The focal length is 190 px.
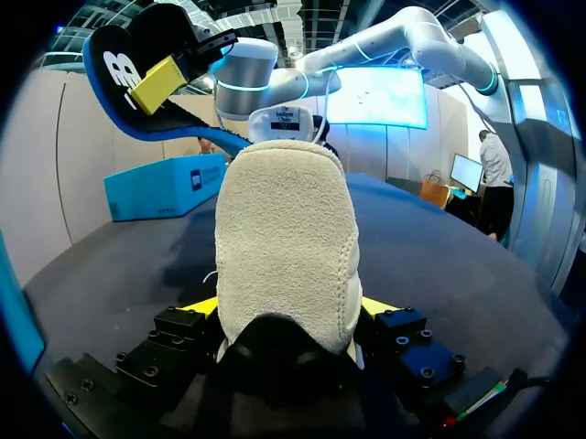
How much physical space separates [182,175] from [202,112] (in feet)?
8.181

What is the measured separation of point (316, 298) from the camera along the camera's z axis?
0.074m

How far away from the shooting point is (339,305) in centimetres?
7.5

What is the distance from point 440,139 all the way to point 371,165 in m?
1.098

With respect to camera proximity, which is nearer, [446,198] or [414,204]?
[414,204]

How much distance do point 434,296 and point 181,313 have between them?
0.670ft

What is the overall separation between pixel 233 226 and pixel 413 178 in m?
2.438

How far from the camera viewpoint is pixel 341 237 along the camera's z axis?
0.079 m

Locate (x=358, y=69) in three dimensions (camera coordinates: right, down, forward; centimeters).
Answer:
(68.1, -156.9, 142.1)

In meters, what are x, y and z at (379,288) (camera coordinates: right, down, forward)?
(0.085, 0.062, 0.166)

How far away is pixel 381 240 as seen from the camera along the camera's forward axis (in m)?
0.260

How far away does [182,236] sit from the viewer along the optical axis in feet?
0.982

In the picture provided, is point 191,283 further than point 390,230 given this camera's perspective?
No

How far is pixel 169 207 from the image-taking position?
396mm

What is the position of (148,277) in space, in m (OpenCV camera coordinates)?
(-0.175, 0.066, 0.184)

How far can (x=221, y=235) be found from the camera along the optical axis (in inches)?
3.33

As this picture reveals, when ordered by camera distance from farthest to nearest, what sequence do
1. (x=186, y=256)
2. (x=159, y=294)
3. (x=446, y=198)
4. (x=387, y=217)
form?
(x=446, y=198) → (x=387, y=217) → (x=186, y=256) → (x=159, y=294)

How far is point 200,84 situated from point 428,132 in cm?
482.1

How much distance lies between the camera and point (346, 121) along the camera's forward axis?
168.8 cm

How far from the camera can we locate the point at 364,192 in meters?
0.553

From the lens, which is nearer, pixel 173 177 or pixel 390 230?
pixel 390 230

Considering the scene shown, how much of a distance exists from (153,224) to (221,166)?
0.366 meters

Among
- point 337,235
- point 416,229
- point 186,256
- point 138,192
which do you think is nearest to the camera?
point 337,235
